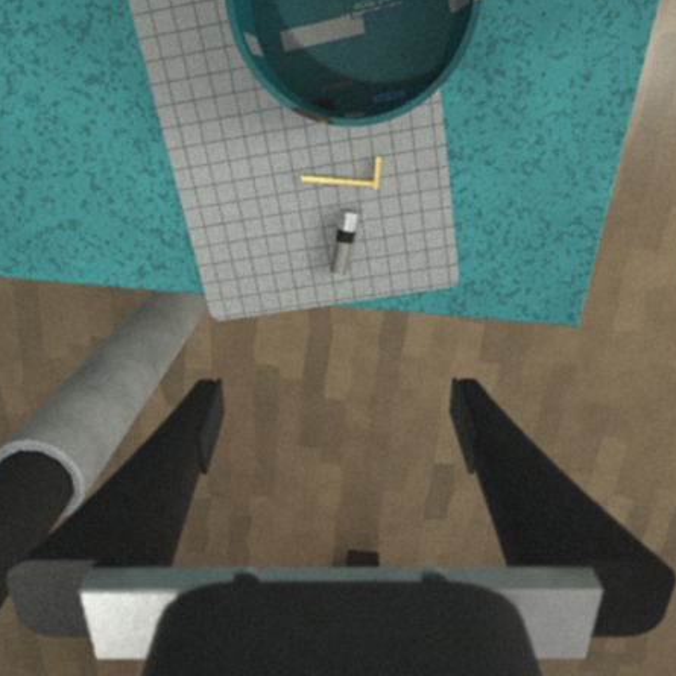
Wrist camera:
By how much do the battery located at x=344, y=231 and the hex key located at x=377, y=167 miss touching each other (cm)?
1.7
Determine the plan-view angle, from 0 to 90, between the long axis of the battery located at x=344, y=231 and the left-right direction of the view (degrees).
79
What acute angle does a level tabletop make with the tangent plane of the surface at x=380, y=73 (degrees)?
0
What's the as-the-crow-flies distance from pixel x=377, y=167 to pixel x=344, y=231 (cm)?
5.4
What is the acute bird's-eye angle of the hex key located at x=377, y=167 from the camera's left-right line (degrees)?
4
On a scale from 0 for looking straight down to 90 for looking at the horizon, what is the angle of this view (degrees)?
24
